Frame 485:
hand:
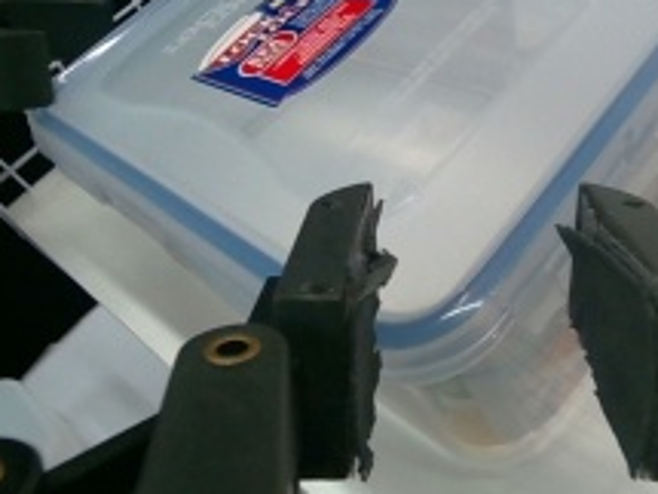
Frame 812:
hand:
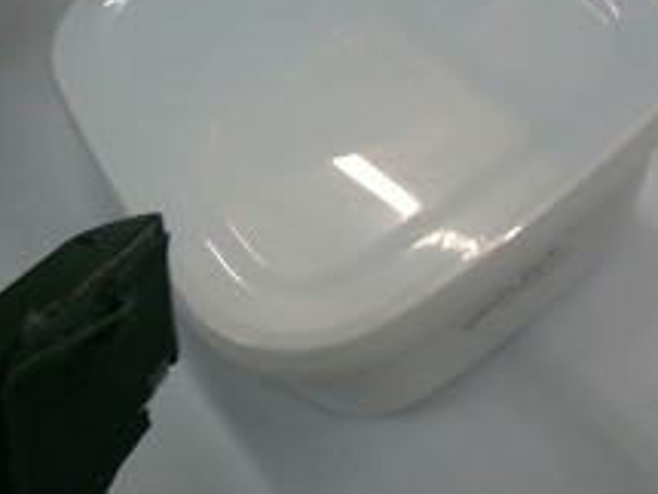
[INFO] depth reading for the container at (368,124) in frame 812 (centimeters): 12.2
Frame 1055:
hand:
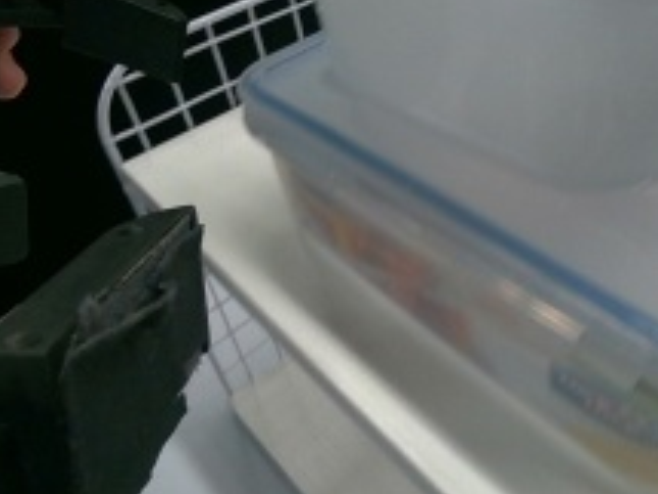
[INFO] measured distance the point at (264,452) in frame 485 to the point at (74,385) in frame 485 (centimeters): 54.5
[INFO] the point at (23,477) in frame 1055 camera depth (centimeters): 7.1
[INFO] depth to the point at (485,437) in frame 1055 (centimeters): 18.8
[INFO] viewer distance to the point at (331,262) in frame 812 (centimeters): 11.2
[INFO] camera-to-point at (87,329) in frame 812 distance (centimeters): 7.3
